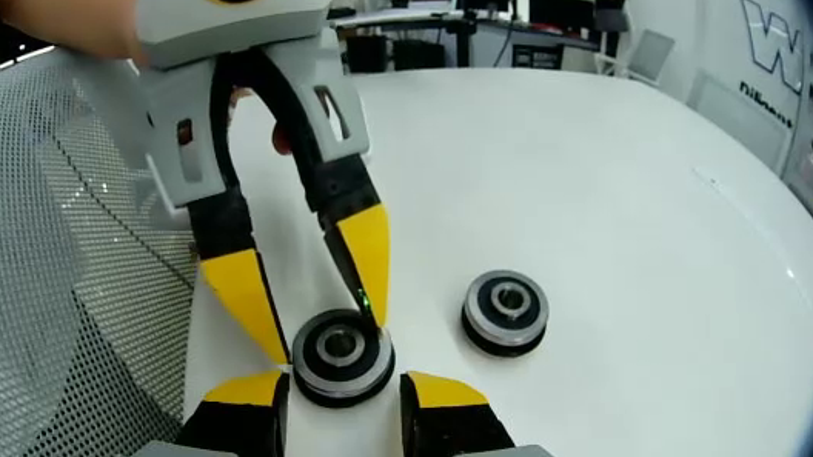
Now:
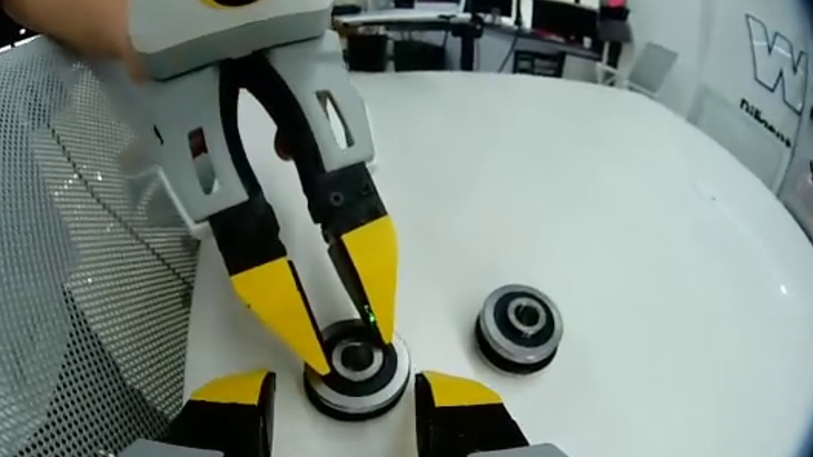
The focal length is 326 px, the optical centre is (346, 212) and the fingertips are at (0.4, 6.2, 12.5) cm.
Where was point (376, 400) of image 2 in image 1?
[361, 384]
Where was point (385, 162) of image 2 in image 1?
[379, 154]
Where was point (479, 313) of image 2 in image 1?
[464, 297]
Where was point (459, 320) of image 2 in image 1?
[446, 306]
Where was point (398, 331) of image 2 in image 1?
[386, 318]
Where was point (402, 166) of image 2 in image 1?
[398, 159]
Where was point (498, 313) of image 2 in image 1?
[481, 298]
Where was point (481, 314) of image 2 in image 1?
[466, 299]
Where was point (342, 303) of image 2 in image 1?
[336, 289]
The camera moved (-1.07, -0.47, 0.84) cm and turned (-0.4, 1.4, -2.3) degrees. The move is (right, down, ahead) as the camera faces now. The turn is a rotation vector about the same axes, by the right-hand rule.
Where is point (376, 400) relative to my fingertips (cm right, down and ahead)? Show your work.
Match in image 1: (361, 384)
Lens distortion: too large to triangulate
Depth by eye ≈ 10.5 cm
Right of the camera ≈ 1.1 cm
Down from the camera ≈ 6.9 cm
Offset = (right, down, depth) - fingertips = (1.1, 6.9, 10.5) - (0.4, 6.2, 12.5) = (0.7, 0.7, -2.0) cm
Would closing now pinch that exact spot? yes
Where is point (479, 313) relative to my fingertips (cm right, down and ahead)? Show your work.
Match in image 1: (464, 297)
Lens distortion: too large to triangulate
Depth by eye ≈ 14.2 cm
Right of the camera ≈ 6.4 cm
Down from the camera ≈ 4.8 cm
Offset = (right, down, depth) - fingertips = (6.4, 4.8, 14.2) - (0.4, 6.2, 12.5) = (6.0, -1.4, 1.7) cm
Would closing now pinch that exact spot? no
